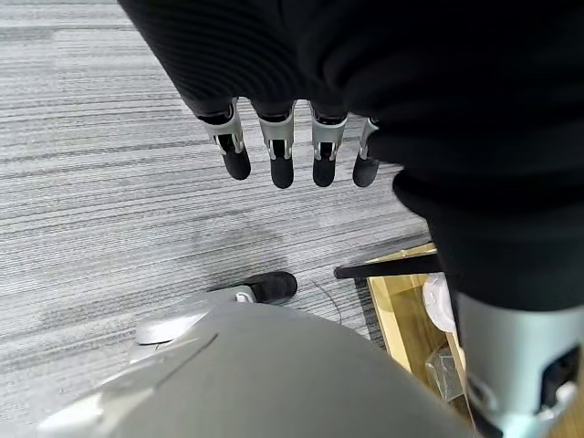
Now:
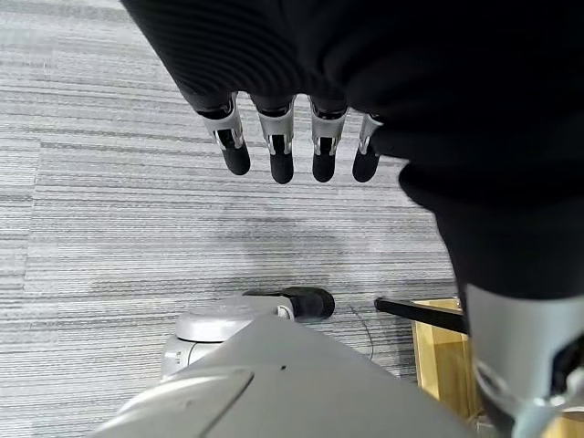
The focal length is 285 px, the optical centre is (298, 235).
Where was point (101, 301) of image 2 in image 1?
[54, 332]
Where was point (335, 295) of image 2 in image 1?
[296, 274]
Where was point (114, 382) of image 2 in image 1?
hidden
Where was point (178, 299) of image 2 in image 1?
[137, 313]
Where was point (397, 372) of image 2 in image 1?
[365, 332]
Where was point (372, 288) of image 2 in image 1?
[330, 260]
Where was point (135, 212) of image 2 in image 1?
[71, 234]
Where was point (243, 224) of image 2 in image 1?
[190, 224]
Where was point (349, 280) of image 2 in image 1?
[307, 257]
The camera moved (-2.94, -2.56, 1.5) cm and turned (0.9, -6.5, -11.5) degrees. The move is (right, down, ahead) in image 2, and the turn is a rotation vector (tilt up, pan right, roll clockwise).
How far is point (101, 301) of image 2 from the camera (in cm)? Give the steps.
In image 1: (54, 332)
Lens distortion: small
Without the rotation = (54, 332) rotated by (-0.9, 6.5, 11.5) degrees = (91, 285)
Shift in y = 285 - 301 = -16 px
Pixels from centre = 285 - 235 = 50 px
Depth = (focal length * move down - pixels from centre * move ahead) / shift = (285 * (-2.56) - 50 * 1.5) / (-16) = (-729.6 - 75) / (-16) = -804.6 / (-16) = 50.3 cm
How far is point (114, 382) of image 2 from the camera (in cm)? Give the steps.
In image 1: hidden, so can't triangulate
Depth: about 48.9 cm
